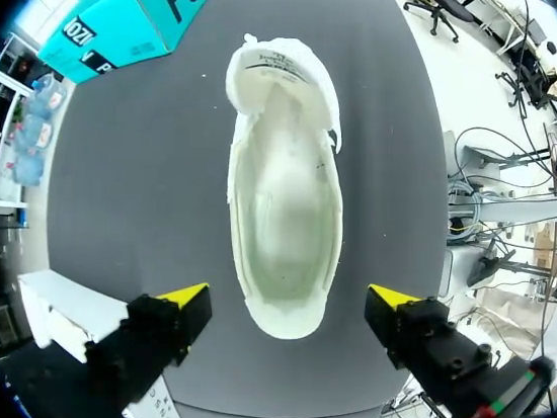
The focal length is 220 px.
### the depth at the spot at pixel (129,200)? In inches, please.
9.0 inches.

### Which is more close to camera, the spot at pixel (467,222) or the spot at pixel (328,60)?
The spot at pixel (328,60).

### Camera-to-spot at pixel (261,56) range? In inches, please.
3.0 inches.

### What is the direct line distance between the spot at pixel (175,239) and the spot at pixel (261,56)? In inches, please.
8.4 inches.

### Depth estimate for the spot at pixel (175,239), please. In inches, please.
8.9 inches.

### In the actual world, the spot at pixel (196,201) is how far from the spot at pixel (129,200)? In inches, please.
4.0 inches.

### How far from the camera would you say the spot at pixel (196,201) is? In inches, please.
9.0 inches.

### What's the as-the-crow-flies distance from the spot at pixel (328,60) to the spot at pixel (467,222)? In inches, please.
39.2 inches.

